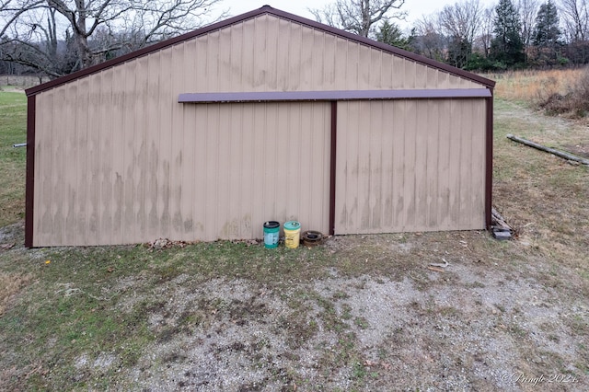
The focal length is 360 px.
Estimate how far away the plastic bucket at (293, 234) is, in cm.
480.5
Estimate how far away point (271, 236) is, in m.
4.809
